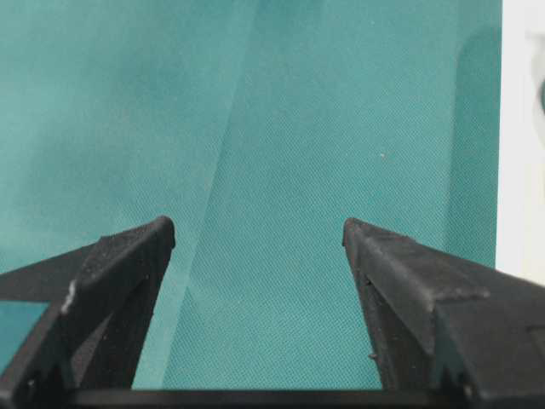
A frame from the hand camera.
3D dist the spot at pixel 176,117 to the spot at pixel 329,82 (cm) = 8.7
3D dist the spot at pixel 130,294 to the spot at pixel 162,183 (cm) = 16.2
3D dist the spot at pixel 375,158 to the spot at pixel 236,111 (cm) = 7.9
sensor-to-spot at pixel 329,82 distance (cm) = 30.9
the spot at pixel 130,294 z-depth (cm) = 12.9
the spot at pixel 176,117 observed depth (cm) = 30.0
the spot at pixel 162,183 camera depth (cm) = 28.6
